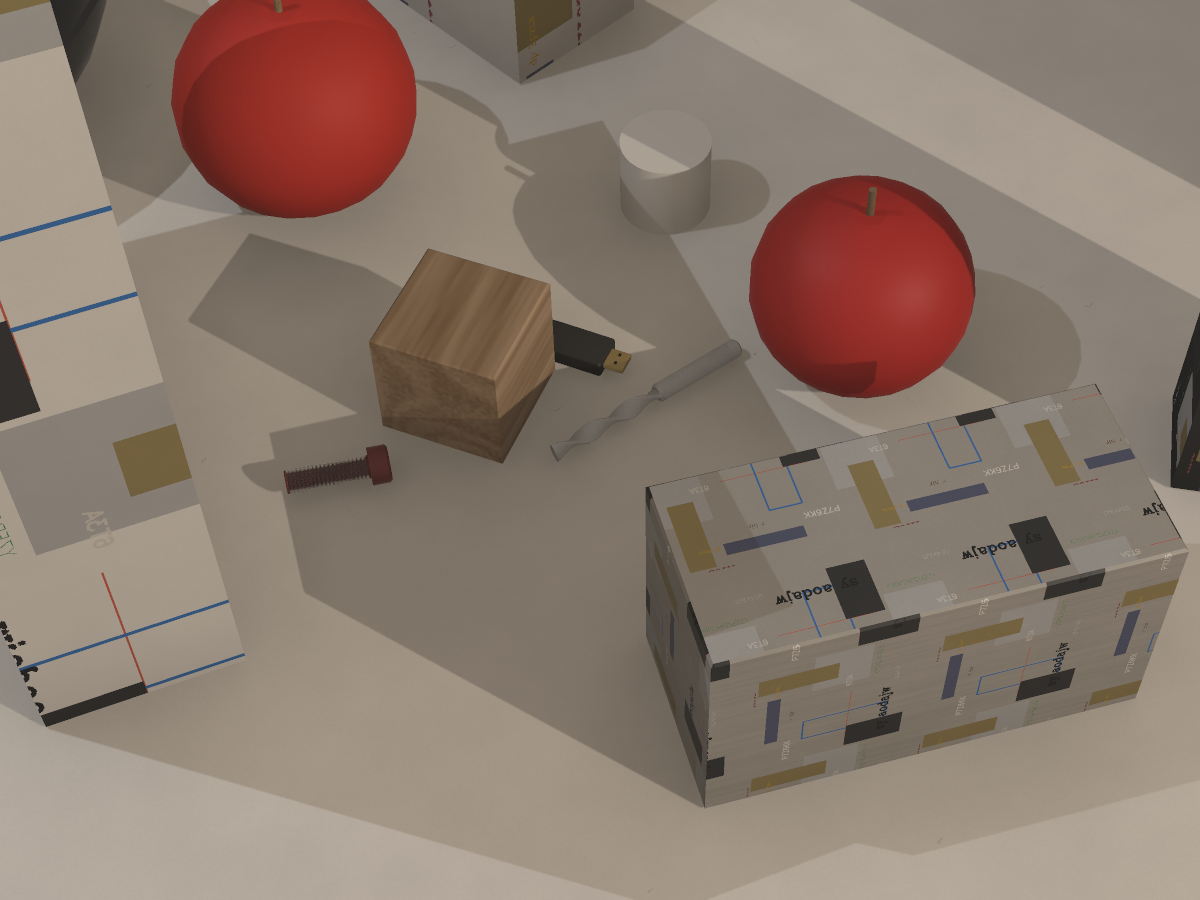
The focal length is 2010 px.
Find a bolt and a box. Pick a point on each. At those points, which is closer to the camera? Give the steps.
Bolt: at (348, 470), depth ~ 63.5 cm
Box: at (905, 591), depth ~ 52.1 cm
Comparison: 52.1 < 63.5
Closer to the camera: box
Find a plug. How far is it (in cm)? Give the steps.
Location: (587, 350)
Edges: (554, 340), (627, 364)
Span in the image = sqrt((627 - 554)**2 + (364 - 340)**2) = 77 px
Actual span ~ 2.6 cm
Distance = focal length * actual span / span in the image = 2010 * 2.6 / 77 = 67.9 cm
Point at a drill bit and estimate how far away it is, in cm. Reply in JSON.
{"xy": [656, 393], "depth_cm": 65.6}
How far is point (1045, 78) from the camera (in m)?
0.754
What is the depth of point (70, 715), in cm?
58.9
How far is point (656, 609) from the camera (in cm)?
57.3
